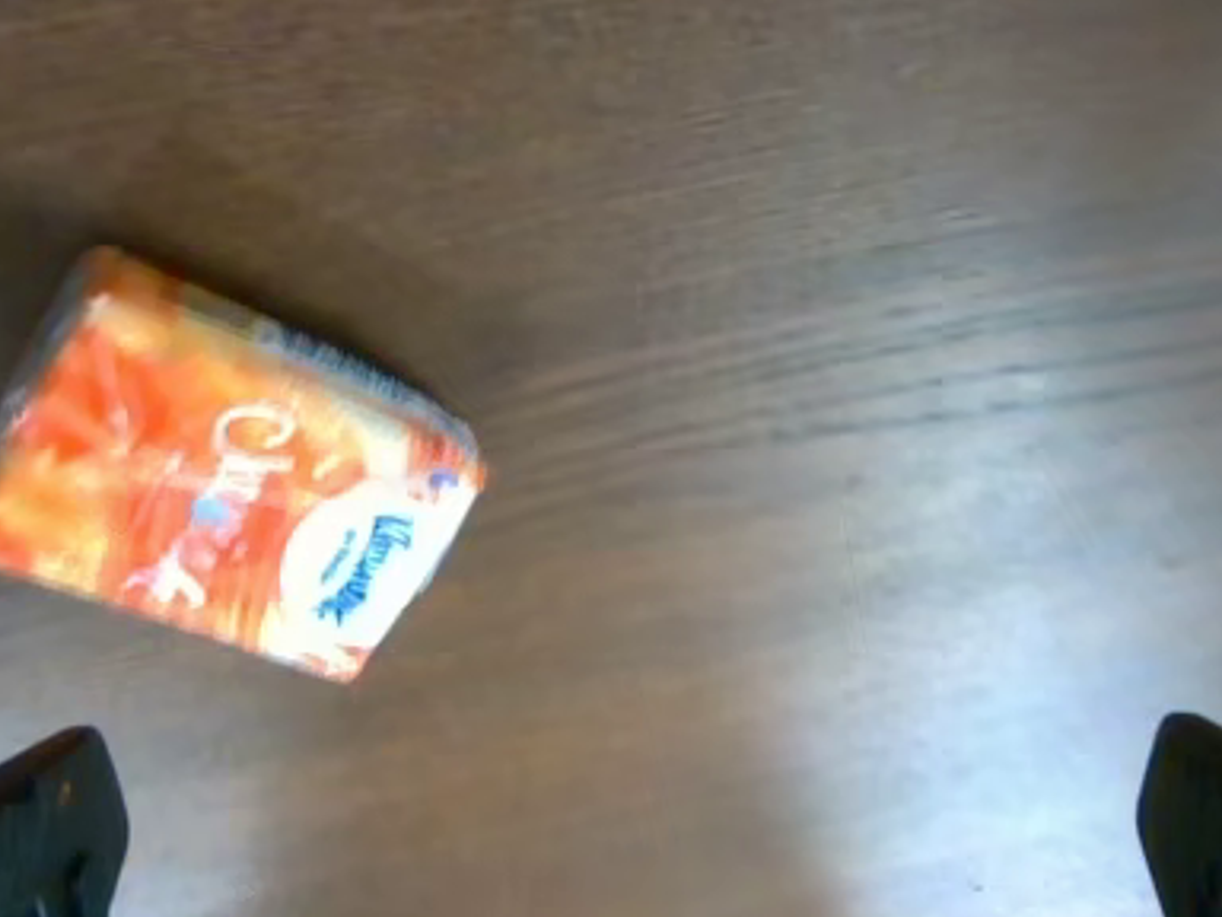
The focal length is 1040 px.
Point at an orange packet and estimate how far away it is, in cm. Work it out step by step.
Position in the image: (237, 485)
Opposite edges: (12, 392), (428, 578)
Size in pixels = sqrt((428 - 12)**2 + (578 - 392)**2) = 456 px
Actual size ~ 7.5 cm
Distance from the camera = focal length * actual size / size in pixels = 1040 * 7.5 / 456 = 17.1 cm
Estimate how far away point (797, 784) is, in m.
0.292
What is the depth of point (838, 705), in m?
0.277
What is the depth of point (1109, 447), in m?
0.246
